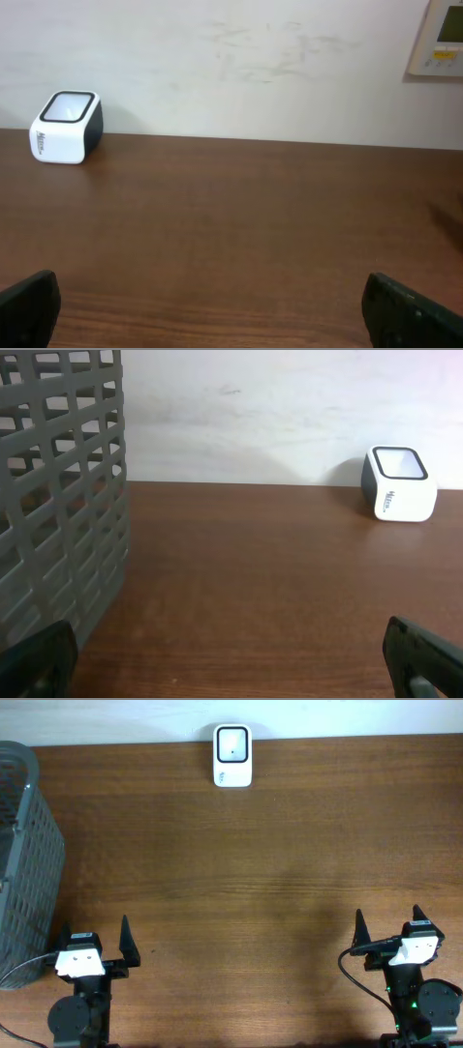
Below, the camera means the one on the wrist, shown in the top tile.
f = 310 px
nearer item, point [180, 87] vs point [385, 253]: point [385, 253]
dist point [371, 33] to point [270, 215]: 376 millimetres
camera range to point [248, 200]: 449 millimetres
farther of point [405, 259] and point [68, 59]: point [68, 59]
less depth (point [270, 215] vs point [371, 33]): point [270, 215]
